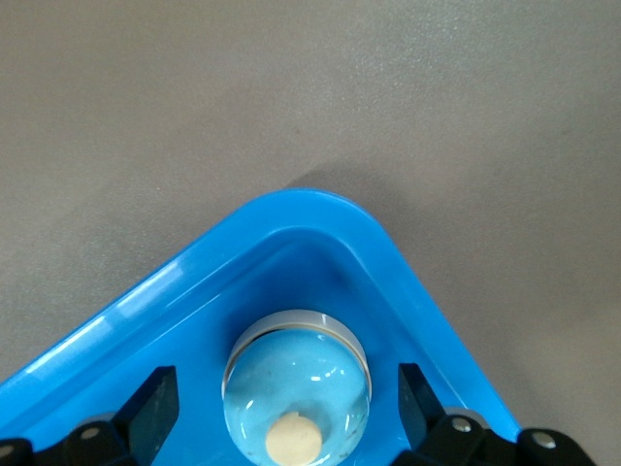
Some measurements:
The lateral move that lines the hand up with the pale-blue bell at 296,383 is 0.5 centimeters right.
